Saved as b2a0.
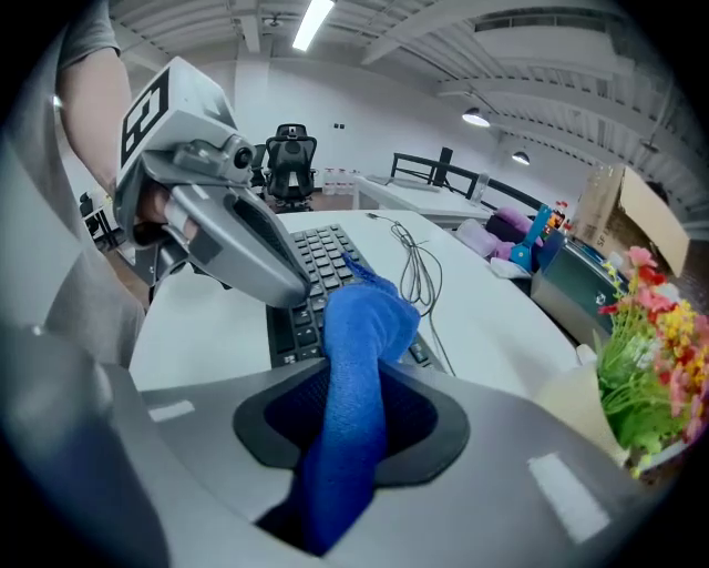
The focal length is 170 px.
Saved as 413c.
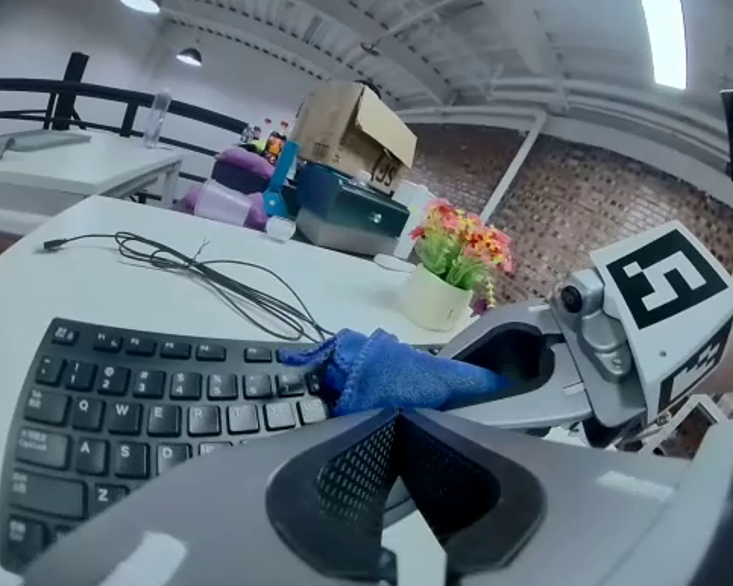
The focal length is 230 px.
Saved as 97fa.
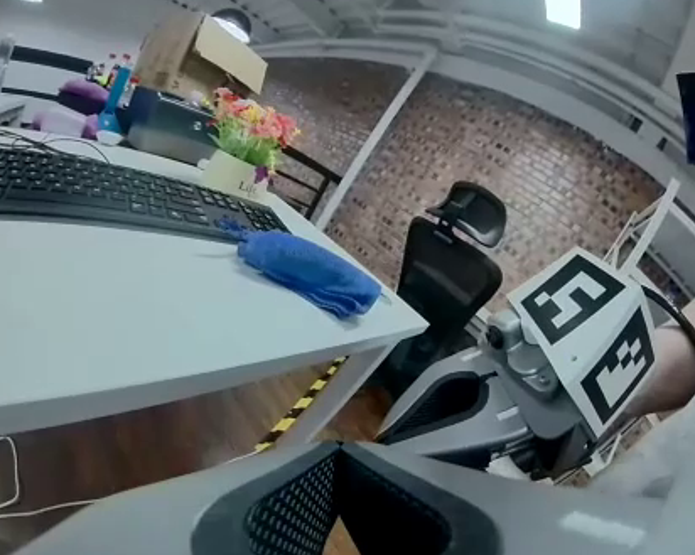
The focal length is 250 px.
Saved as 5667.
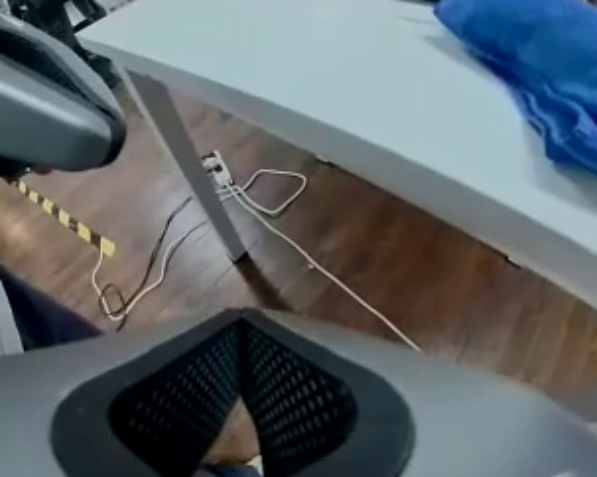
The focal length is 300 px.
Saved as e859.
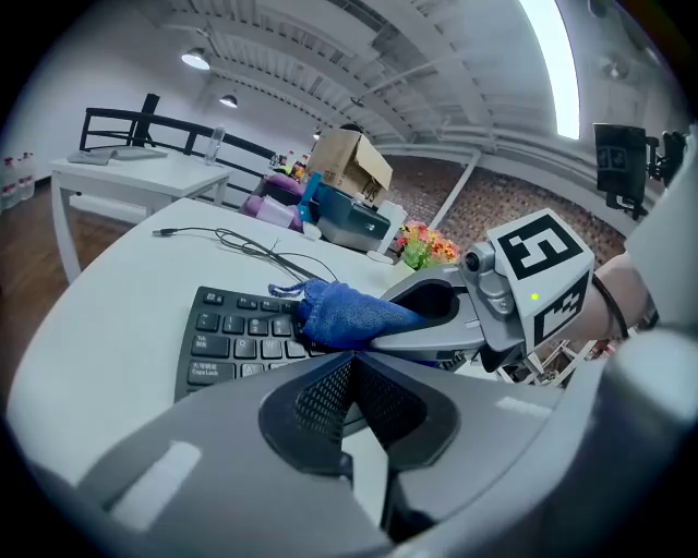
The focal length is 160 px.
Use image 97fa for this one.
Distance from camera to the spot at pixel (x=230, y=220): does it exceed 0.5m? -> no
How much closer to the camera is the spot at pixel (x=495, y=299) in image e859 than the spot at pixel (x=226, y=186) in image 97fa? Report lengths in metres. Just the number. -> 0.325
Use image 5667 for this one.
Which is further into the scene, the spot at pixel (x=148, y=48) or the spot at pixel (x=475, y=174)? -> spot at pixel (x=148, y=48)
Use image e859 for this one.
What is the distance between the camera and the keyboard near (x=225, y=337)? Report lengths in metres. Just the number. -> 0.095
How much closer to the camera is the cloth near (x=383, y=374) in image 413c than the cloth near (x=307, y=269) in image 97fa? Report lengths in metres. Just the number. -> 0.151
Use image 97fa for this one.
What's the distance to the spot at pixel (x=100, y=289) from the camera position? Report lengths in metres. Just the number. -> 0.123
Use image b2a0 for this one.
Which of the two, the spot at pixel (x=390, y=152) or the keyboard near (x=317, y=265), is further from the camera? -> spot at pixel (x=390, y=152)
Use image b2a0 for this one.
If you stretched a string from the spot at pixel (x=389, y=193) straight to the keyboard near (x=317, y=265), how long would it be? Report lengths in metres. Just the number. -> 0.628
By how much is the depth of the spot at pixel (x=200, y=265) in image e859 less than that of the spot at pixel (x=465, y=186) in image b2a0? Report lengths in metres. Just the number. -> 3.196
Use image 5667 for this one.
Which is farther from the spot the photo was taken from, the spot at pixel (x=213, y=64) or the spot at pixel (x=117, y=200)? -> spot at pixel (x=117, y=200)
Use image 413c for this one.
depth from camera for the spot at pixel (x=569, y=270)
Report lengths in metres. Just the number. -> 1.467
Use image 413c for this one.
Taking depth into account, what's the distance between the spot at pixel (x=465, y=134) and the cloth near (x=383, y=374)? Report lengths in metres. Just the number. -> 3.536
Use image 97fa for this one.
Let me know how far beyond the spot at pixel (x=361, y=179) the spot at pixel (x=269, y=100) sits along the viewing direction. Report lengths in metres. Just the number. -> 1.014
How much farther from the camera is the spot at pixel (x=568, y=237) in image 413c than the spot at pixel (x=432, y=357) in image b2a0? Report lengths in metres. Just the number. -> 1.378
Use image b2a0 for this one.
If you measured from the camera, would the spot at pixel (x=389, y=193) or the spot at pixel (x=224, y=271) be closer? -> spot at pixel (x=224, y=271)
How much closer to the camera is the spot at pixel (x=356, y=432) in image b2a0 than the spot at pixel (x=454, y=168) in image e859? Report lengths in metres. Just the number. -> 2.055
